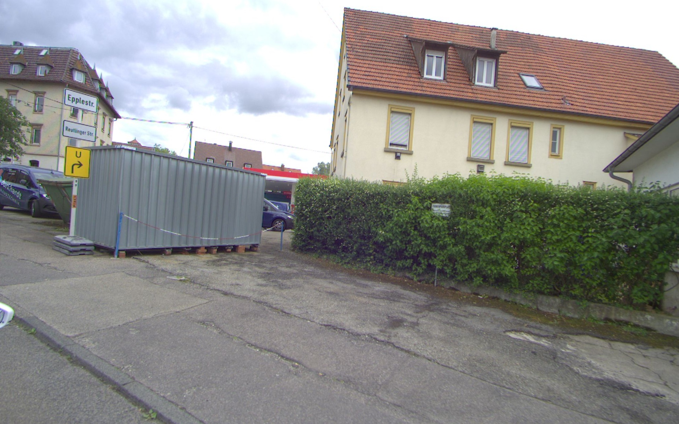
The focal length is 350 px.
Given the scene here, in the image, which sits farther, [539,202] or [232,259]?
[232,259]

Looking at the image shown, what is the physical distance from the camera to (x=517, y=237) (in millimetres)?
7213

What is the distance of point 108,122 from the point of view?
45.3 metres

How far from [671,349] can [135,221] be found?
9668 mm

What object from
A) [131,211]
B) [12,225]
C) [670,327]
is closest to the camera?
[670,327]

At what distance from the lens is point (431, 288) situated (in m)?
8.12

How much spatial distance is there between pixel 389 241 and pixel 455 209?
1.86 m

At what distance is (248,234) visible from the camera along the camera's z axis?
10009mm

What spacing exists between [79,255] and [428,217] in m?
7.43

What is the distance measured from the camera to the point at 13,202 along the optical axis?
13029 millimetres

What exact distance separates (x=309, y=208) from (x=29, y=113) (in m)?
42.1

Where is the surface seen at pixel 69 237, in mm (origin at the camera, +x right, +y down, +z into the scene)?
(-6974, 410, 8957)

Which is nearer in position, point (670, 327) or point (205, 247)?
point (670, 327)

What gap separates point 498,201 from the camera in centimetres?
764

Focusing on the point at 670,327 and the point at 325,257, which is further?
the point at 325,257

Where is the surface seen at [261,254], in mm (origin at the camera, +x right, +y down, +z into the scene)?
(-2275, 902, 10032)

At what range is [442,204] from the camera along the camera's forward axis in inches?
333

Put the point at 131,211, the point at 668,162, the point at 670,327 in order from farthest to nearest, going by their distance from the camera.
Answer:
the point at 668,162, the point at 131,211, the point at 670,327

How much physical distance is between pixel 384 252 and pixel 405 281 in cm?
113

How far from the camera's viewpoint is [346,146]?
1446 centimetres

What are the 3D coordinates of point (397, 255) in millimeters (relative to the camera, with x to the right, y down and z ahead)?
(1476, 852, 9147)

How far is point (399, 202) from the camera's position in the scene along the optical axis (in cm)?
908

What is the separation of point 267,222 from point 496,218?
1226 cm
